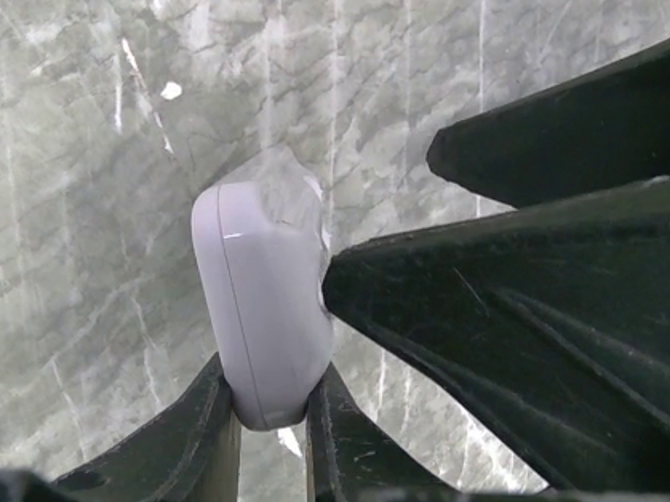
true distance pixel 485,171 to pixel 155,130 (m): 0.110
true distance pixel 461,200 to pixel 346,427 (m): 0.202
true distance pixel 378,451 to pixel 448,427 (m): 0.221
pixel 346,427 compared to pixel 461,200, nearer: pixel 346,427
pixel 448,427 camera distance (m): 0.296
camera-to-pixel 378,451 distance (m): 0.087
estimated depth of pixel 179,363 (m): 0.225
